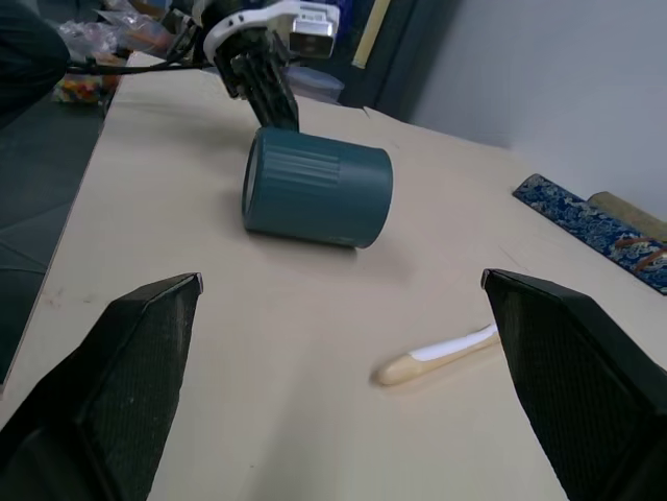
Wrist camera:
### Roughly how far is the mug at <317, 187> from the surface at <590, 260> in the actual scene?
44.0 centimetres.

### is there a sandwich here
No.

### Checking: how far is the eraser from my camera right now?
I can't see the eraser here.

